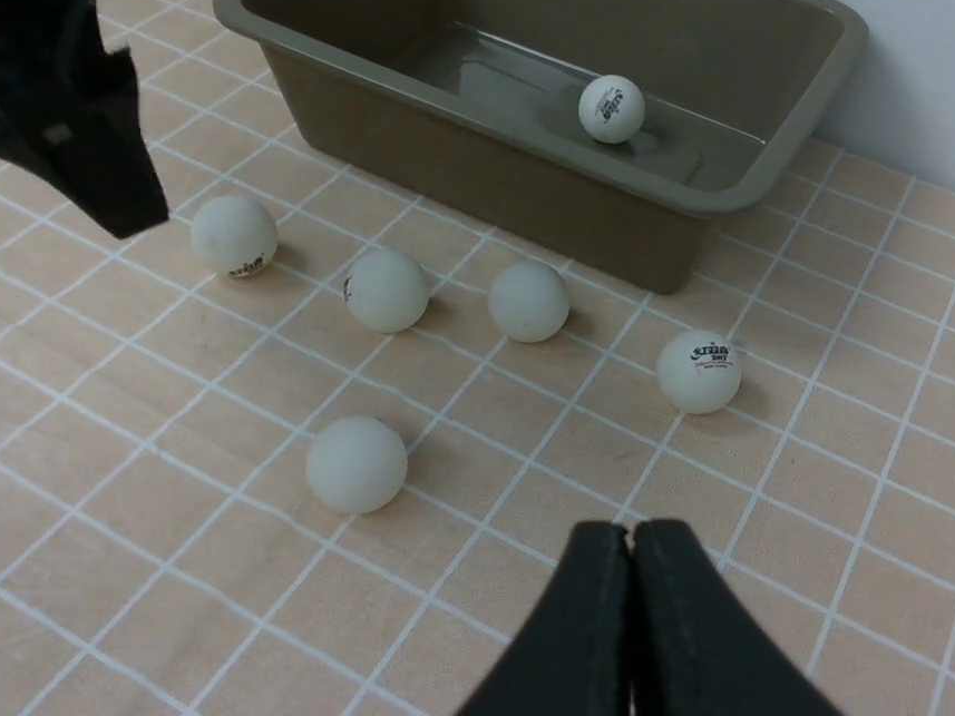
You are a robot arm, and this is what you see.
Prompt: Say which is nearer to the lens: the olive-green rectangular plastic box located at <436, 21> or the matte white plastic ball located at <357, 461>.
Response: the matte white plastic ball

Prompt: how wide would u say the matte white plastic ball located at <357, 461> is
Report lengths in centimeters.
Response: 3.9 centimeters

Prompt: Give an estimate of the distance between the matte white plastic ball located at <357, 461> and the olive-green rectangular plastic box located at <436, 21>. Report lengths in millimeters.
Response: 383 millimeters

